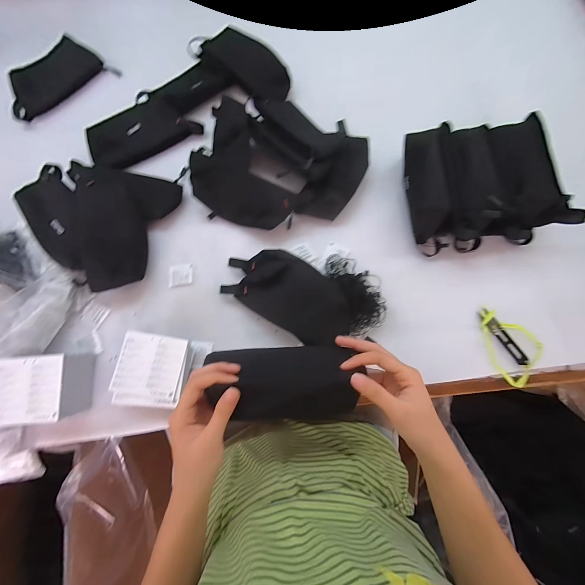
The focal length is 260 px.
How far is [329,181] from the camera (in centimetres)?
47.0

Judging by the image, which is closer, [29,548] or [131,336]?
[131,336]

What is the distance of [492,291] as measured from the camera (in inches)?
18.24

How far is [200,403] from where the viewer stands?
0.942ft

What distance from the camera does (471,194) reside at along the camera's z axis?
0.415 meters

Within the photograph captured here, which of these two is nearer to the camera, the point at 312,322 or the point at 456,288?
the point at 312,322

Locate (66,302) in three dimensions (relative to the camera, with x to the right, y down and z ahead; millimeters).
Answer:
(-381, 17, 441)

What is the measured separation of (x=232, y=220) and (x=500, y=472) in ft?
3.349

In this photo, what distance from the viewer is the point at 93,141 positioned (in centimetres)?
49.7

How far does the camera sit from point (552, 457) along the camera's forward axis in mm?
732

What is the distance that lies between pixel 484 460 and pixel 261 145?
104.7 centimetres

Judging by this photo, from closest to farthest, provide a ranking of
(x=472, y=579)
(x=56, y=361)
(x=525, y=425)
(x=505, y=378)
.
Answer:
(x=472, y=579), (x=56, y=361), (x=505, y=378), (x=525, y=425)

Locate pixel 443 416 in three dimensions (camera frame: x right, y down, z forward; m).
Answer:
(0.301, 0.248, 0.520)

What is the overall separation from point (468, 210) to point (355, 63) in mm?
726

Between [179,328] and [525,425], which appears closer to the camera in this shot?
[179,328]

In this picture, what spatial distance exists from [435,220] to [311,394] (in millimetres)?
366

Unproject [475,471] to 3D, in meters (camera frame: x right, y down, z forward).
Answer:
(0.337, 0.331, 0.483)

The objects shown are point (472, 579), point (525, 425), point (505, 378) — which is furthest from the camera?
point (525, 425)

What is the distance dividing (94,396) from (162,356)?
139 millimetres

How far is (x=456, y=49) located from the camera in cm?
68.8

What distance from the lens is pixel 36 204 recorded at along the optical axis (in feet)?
1.445

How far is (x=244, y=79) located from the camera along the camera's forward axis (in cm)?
54.6

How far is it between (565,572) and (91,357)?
1.209 m
